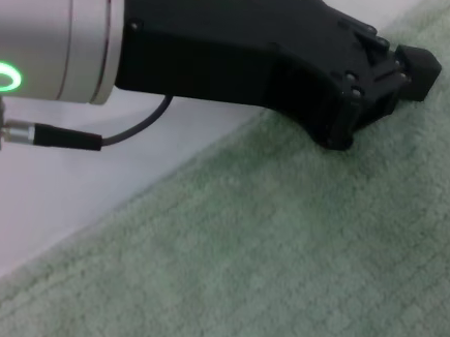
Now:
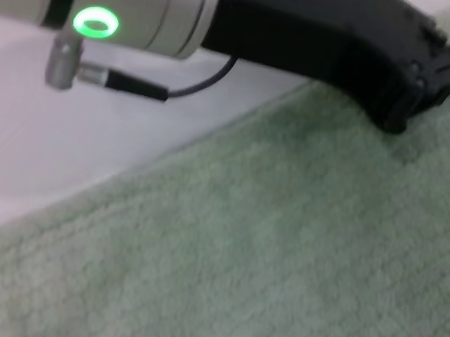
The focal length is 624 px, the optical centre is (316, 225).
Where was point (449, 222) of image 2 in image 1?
[406, 249]
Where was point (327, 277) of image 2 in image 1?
[282, 324]
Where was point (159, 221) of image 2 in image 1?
[102, 287]
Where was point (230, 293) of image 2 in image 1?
out of view
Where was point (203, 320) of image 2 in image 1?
out of view
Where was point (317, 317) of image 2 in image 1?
out of view
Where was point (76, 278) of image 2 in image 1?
out of view
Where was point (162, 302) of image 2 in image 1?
out of view
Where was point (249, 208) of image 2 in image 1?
[195, 260]
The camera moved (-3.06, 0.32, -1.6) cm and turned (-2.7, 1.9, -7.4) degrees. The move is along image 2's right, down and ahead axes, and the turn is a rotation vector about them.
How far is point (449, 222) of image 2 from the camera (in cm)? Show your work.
Match in image 1: (406, 249)
Lens distortion: small
With the camera's turn undone = (406, 249) rotated by (2.7, -1.9, 7.4) degrees = (383, 230)
Parallax in x = 383 - 449 = -66 px
Pixels from centre = 383 - 316 = 67 px
Depth = (focal length · move right - pixels from centre · move ahead) / parallax = (624 · (-3.06) - 67 · (-1.6)) / (-66) = (-1909.44 - (-107.2)) / (-66) = -1802.24 / (-66) = 27.3 cm
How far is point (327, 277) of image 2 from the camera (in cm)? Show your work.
Match in image 1: (282, 324)
Lens distortion: small
With the camera's turn undone = (282, 324) rotated by (2.7, -1.9, 7.4) degrees = (251, 288)
Parallax in x = 251 - 327 = -76 px
Pixels from centre = 251 - 316 = -65 px
Depth = (focal length · move right - pixels from centre · move ahead) / parallax = (624 · (-3.06) - (-65) · (-1.6)) / (-76) = (-1909.44 - 104) / (-76) = -2013.44 / (-76) = 26.5 cm
